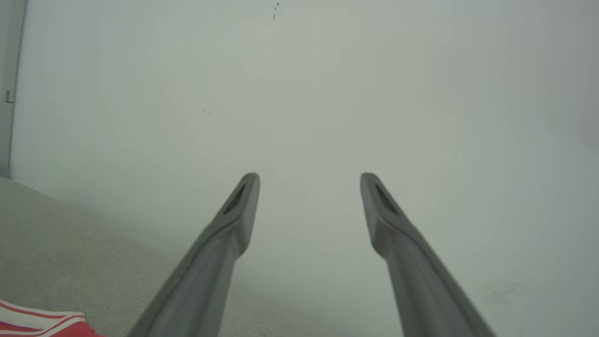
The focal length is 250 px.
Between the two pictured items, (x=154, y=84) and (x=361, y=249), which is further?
(x=154, y=84)

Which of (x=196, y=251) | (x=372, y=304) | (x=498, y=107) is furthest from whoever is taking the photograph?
(x=372, y=304)

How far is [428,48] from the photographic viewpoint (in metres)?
0.481

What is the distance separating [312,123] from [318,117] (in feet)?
0.064

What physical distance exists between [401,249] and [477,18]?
23.20 inches

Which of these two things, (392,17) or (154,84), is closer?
(392,17)

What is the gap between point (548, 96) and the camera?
0.441 meters

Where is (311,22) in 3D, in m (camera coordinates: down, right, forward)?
(-0.313, 0.026, 0.528)

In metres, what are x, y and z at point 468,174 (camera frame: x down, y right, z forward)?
(0.013, 0.339, 0.485)

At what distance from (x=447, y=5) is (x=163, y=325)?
2.072ft

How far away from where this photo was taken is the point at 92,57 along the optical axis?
2.143ft

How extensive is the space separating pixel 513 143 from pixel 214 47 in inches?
26.19

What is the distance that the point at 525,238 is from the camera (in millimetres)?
472

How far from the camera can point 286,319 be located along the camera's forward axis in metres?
0.392

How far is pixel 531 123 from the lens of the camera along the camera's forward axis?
45.2 cm

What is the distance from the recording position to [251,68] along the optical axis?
1.850ft

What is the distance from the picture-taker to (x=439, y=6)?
1.545 feet

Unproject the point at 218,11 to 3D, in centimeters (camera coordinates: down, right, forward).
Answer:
(-36.2, -18.5, 56.9)

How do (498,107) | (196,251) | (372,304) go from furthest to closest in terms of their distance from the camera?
(372,304) > (498,107) > (196,251)

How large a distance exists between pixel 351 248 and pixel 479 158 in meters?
0.320

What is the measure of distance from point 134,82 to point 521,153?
0.885 m

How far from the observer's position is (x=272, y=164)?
0.573 metres

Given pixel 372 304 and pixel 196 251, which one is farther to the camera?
pixel 372 304
